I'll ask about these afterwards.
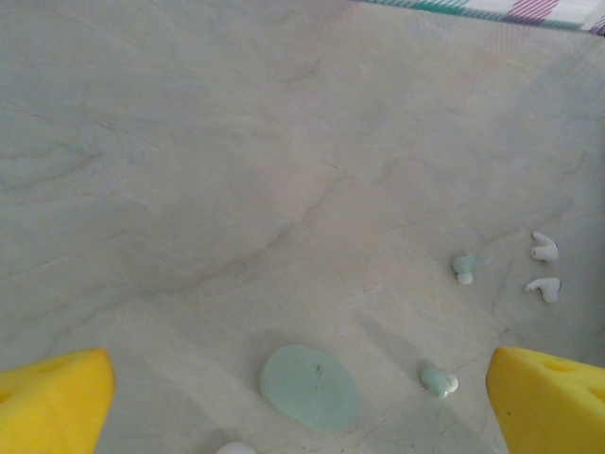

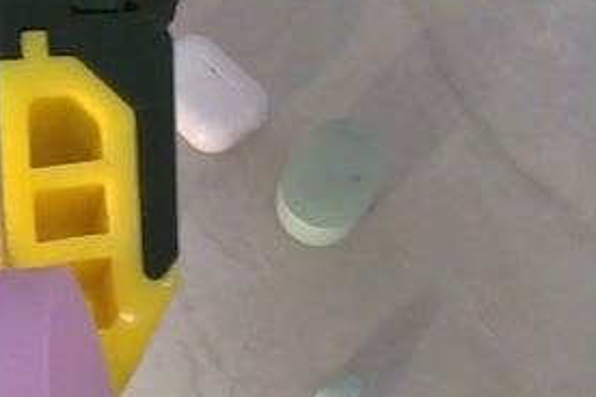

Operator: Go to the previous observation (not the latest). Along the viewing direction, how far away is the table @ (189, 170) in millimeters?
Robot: 293 mm
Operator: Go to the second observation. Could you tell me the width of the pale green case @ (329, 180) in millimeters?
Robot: 41 mm
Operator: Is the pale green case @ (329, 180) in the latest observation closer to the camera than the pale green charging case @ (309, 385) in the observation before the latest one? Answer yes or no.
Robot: No
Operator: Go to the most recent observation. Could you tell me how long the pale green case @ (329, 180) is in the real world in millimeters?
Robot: 60 mm
